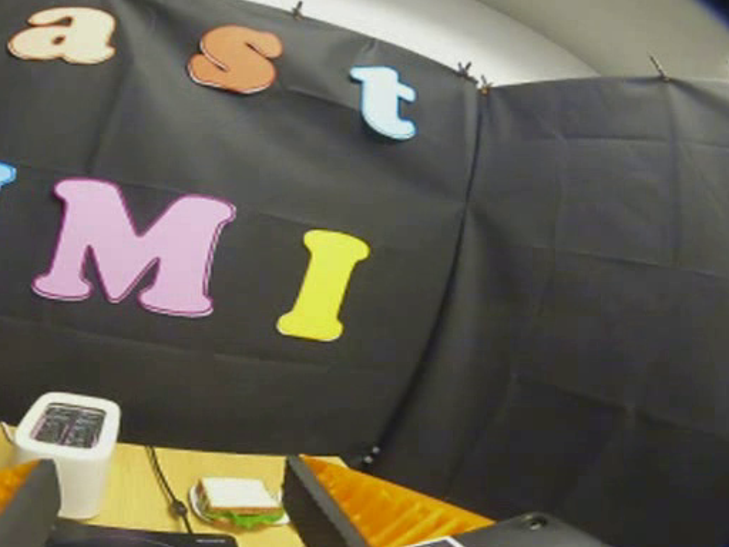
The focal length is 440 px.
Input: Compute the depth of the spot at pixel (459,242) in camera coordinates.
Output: approx. 41.7 in
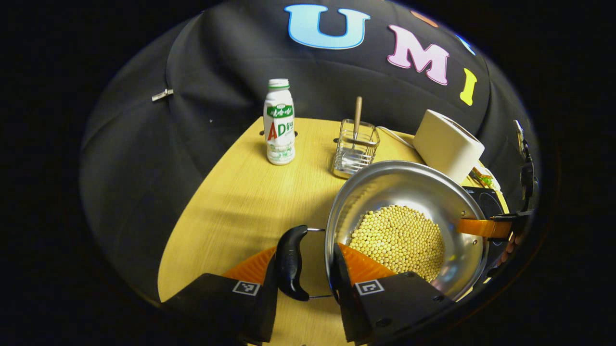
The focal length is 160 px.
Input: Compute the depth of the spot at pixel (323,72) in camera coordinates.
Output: approx. 18.0 in
